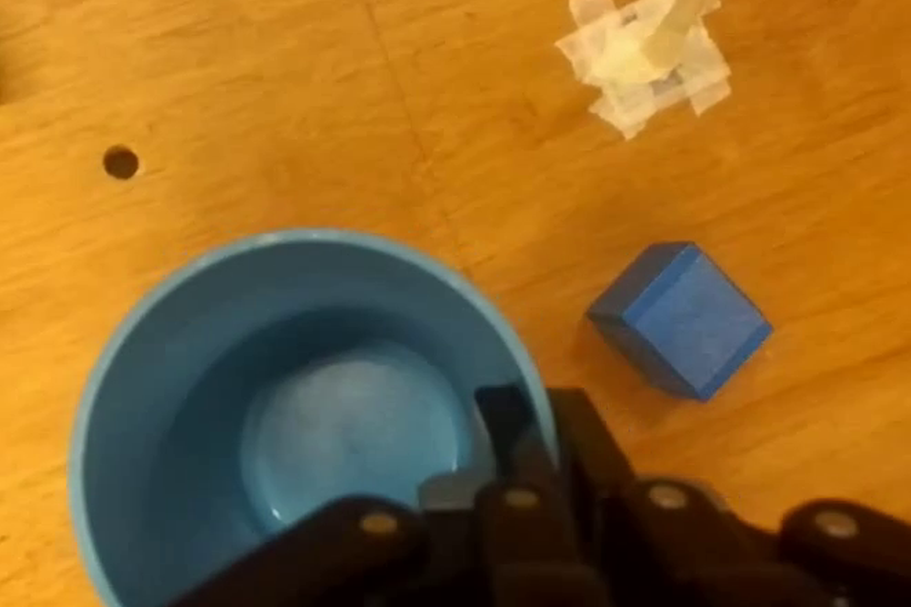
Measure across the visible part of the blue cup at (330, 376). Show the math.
True span ≈ 7.1 cm
Opposite edges: (70, 475), (498, 313)
Span in the image = sqrt((498 - 70)^2 + (475 - 313)^2) = 458 px
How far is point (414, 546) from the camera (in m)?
0.120
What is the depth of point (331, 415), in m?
0.222
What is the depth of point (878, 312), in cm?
30.5
